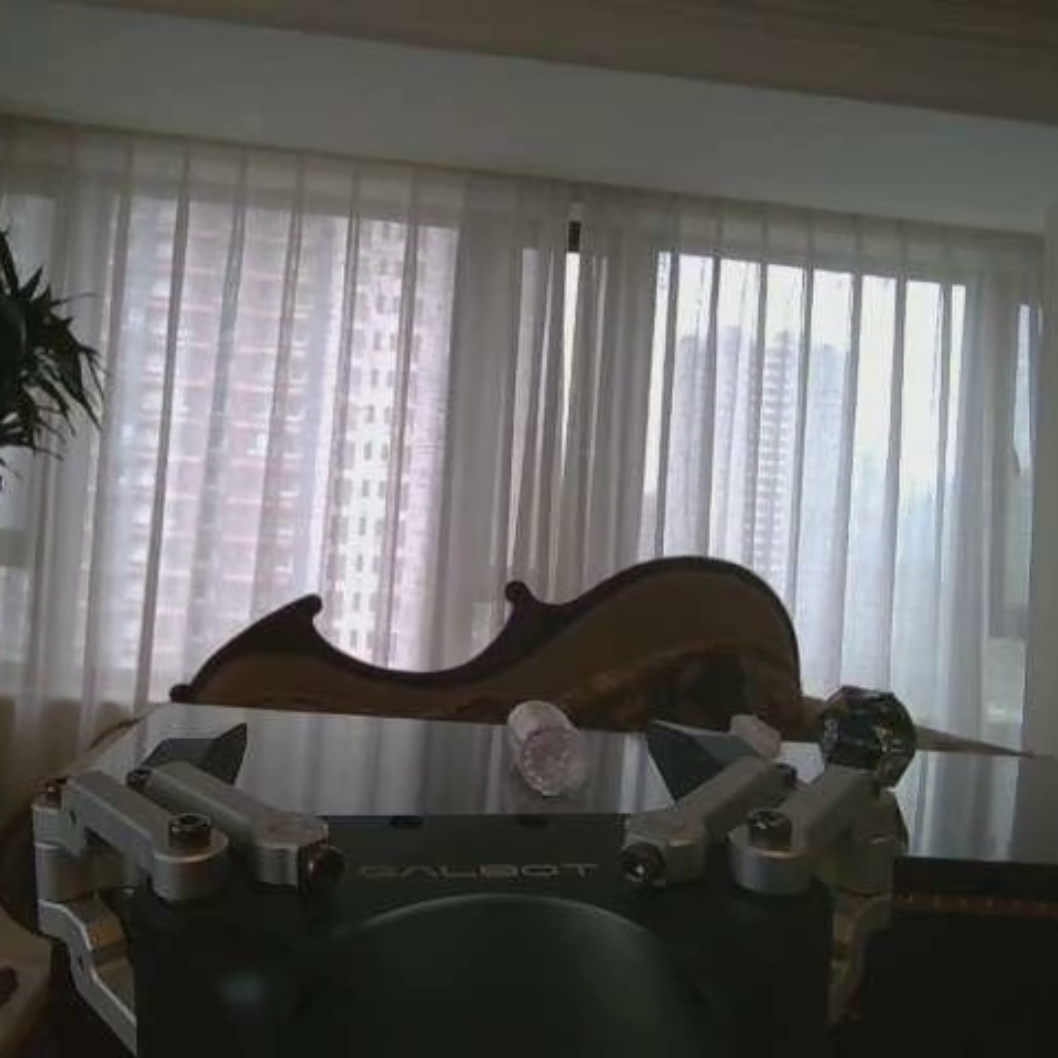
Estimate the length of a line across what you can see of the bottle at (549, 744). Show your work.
Actual span ~ 6.6 cm
Edge pixels: (514, 762), (579, 730)
Apparent span = sqrt((579 - 514)**2 + (762 - 730)**2) = 72 px
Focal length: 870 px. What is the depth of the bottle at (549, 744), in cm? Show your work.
Distance = focal length * actual span / apparent span = 870 * 6.6 / 72 = 79.8 cm
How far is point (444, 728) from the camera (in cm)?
101.2
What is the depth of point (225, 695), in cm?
217.8
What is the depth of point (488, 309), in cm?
295.2
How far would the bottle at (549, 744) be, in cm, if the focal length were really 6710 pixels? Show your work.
Distance = focal length * actual span / apparent span = 6710 * 6.6 / 72 = 615.1 cm
